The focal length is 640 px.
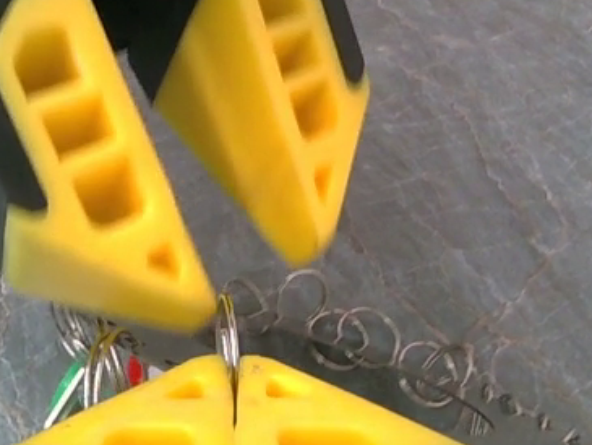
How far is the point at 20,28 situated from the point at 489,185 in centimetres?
25.2

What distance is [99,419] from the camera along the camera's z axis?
0.073 m

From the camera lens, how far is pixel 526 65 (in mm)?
375

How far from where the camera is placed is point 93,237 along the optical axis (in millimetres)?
98

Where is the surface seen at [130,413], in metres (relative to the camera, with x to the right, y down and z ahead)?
(-0.019, 0.022, 0.075)

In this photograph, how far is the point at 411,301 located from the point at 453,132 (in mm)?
110

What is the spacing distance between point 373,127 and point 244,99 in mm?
205

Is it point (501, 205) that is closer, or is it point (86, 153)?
point (86, 153)

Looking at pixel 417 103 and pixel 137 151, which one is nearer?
pixel 137 151

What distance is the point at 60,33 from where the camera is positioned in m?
0.098

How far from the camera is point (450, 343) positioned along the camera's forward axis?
0.249 meters

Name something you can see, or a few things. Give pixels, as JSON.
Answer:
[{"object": "small green plastic tag", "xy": [64, 393]}]

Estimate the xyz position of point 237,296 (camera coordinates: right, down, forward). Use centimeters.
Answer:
(-2.3, 2.8, 25.1)

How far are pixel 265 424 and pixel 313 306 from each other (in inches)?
7.06

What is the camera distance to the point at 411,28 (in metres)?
0.391

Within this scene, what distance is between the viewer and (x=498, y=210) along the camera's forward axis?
11.69 inches

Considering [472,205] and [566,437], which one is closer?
[566,437]

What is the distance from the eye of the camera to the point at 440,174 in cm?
30.8
